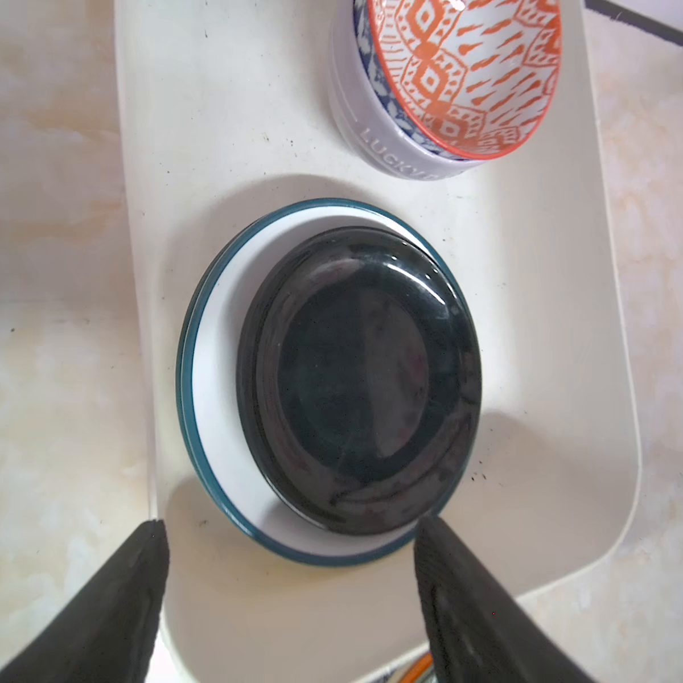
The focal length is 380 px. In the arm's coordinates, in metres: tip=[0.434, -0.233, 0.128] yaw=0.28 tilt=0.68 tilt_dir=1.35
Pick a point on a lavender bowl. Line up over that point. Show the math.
Lavender bowl: at (381, 148)
Where the gripper would land: (211, 467)
Offset right in the image ~ 0.080 m
Offset up in the image ~ 0.150 m
Image right, in the arm's axes = (cos(yaw), sin(yaw)) = (cos(0.28), sin(0.28)) = (0.961, 0.276)
Image up, in the arm's axes = (-sin(yaw), cos(yaw)) = (-0.276, 0.961)
Move = offset right * image right + offset up * image up = 0.080 * (0.961, 0.276) + 0.150 * (-0.276, 0.961) = (0.035, 0.166) m
Target = tip + move = (0.434, -0.233) + (0.035, 0.166) = (0.469, -0.067) m
Length of the move = sqrt(0.035**2 + 0.166**2) = 0.170 m
Already lined up (within 0.02 m)? 0.170 >= 0.02, so no
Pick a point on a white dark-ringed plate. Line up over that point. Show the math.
White dark-ringed plate: at (214, 414)
Where the gripper would land: (211, 467)
Offset right in the image ~ 0.001 m
Offset up in the image ~ 0.023 m
Image right, in the arm's axes = (cos(yaw), sin(yaw)) = (cos(0.28), sin(0.28)) = (0.961, 0.276)
Image up, in the arm's axes = (-sin(yaw), cos(yaw)) = (-0.276, 0.961)
Move = offset right * image right + offset up * image up = 0.001 * (0.961, 0.276) + 0.023 * (-0.276, 0.961) = (-0.005, 0.022) m
Target = tip + move = (0.434, -0.233) + (-0.005, 0.022) = (0.429, -0.211) m
Length of the move = sqrt((-0.005)**2 + 0.022**2) = 0.023 m
Already lined up (within 0.02 m)? 0.023 >= 0.02, so no
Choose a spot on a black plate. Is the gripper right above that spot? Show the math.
Black plate: at (357, 379)
Where the gripper would land: (211, 467)
Offset right in the image ~ 0.086 m
Offset up in the image ~ 0.039 m
Image right, in the arm's axes = (cos(yaw), sin(yaw)) = (cos(0.28), sin(0.28)) = (0.961, 0.276)
Image up, in the arm's axes = (-sin(yaw), cos(yaw)) = (-0.276, 0.961)
Move = offset right * image right + offset up * image up = 0.086 * (0.961, 0.276) + 0.039 * (-0.276, 0.961) = (0.072, 0.061) m
Target = tip + move = (0.434, -0.233) + (0.072, 0.061) = (0.506, -0.172) m
Length of the move = sqrt(0.072**2 + 0.061**2) = 0.094 m
Lined up (within 0.02 m)? 0.094 >= 0.02, so no
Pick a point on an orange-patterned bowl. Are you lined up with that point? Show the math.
Orange-patterned bowl: at (469, 71)
Where the gripper would land: (211, 467)
Offset right in the image ~ 0.147 m
Offset up in the image ~ 0.213 m
Image right, in the arm's axes = (cos(yaw), sin(yaw)) = (cos(0.28), sin(0.28)) = (0.961, 0.276)
Image up, in the arm's axes = (-sin(yaw), cos(yaw)) = (-0.276, 0.961)
Move = offset right * image right + offset up * image up = 0.147 * (0.961, 0.276) + 0.213 * (-0.276, 0.961) = (0.082, 0.245) m
Target = tip + move = (0.434, -0.233) + (0.082, 0.245) = (0.516, 0.012) m
Length of the move = sqrt(0.082**2 + 0.245**2) = 0.258 m
Lined up (within 0.02 m)? 0.258 >= 0.02, so no
